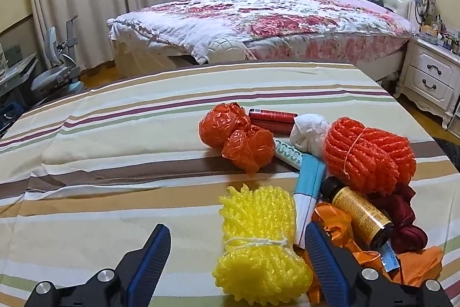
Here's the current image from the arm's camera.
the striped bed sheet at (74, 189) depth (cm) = 21
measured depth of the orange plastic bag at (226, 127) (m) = 0.21
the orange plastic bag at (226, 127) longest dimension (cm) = 7
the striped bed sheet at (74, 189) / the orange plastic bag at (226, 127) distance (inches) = 7
